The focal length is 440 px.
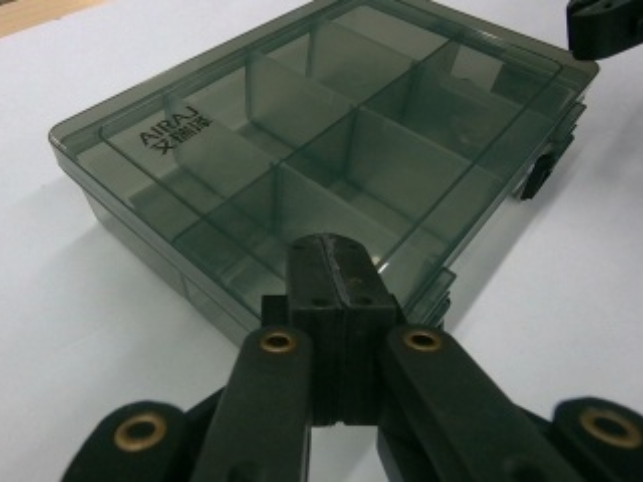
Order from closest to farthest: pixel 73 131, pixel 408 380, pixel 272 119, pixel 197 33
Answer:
pixel 408 380, pixel 73 131, pixel 272 119, pixel 197 33

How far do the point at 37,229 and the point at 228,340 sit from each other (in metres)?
0.098

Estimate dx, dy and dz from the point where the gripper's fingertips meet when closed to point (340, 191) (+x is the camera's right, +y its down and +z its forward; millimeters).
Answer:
(8, -30, 90)

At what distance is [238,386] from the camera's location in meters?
0.061

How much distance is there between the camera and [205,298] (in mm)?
151

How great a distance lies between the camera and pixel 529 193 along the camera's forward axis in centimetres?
20.9

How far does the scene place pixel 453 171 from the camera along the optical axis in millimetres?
169

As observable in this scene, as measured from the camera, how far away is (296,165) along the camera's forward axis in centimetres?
16.8

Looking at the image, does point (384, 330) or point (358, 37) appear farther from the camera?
point (358, 37)

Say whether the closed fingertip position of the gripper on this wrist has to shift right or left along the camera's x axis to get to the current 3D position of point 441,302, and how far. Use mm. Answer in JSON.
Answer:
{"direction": "right", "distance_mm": 33}

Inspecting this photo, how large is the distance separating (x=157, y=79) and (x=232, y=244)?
0.261 ft

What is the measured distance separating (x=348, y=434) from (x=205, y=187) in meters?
0.119

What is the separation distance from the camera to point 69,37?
0.885ft

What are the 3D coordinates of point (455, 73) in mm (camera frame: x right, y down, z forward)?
(72, -92, 243)

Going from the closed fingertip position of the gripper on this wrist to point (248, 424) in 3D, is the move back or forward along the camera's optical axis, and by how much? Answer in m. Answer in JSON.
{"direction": "back", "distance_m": 0.060}

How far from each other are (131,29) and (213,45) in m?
0.060

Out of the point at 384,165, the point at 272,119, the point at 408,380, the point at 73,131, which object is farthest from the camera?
the point at 272,119

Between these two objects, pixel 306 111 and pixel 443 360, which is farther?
pixel 306 111

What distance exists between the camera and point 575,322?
0.176 metres

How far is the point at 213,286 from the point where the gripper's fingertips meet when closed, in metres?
0.033

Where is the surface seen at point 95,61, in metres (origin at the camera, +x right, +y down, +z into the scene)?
(-0.139, -0.110, 0.256)

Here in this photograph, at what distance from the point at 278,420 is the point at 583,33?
208 mm

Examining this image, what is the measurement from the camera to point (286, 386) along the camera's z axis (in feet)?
0.201

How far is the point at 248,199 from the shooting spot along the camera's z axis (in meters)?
0.152

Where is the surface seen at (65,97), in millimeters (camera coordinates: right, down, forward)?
(-143, -81, 232)

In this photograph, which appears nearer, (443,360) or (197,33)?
(443,360)

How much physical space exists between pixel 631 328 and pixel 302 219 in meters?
0.134
